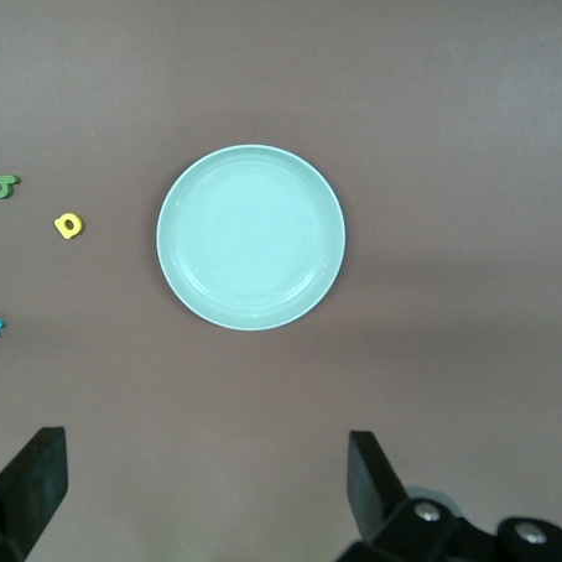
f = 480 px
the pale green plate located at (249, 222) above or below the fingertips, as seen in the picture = above
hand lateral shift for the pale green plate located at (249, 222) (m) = right: 0.02
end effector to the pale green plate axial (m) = 0.37
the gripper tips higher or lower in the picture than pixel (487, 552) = higher
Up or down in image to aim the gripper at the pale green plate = up
